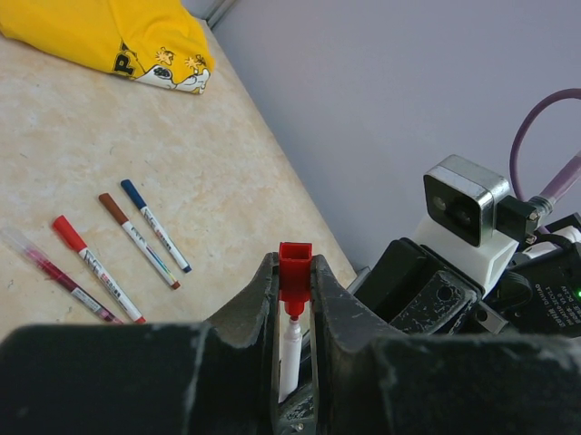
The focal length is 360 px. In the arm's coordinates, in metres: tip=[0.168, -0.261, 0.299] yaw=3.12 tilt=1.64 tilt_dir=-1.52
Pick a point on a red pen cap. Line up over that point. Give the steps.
Red pen cap: pixel (61, 226)
Where the gripper would land: (297, 263)
Offset right in the image ≈ -0.076 m
Offset up in the image ≈ 0.153 m
Image right, in the arm's axes = (cos(yaw), sin(yaw)) = (cos(3.12), sin(3.12)) = (-1.000, 0.022)
Image up, in the arm's axes = (-sin(yaw), cos(yaw)) = (-0.022, -1.000)
Move = offset right · image right + offset up · image up = -0.076 · (-1.000, 0.022) + 0.153 · (-0.022, -1.000) = (0.073, -0.155) m
New position = tip + move = (0.168, -0.261) + (0.073, -0.155) = (0.241, -0.416) m
Distance to move = √(0.073² + (-0.155)²) = 0.171 m
Lined up before the move (within 0.02 m)? 0.171 ≥ 0.02, so no
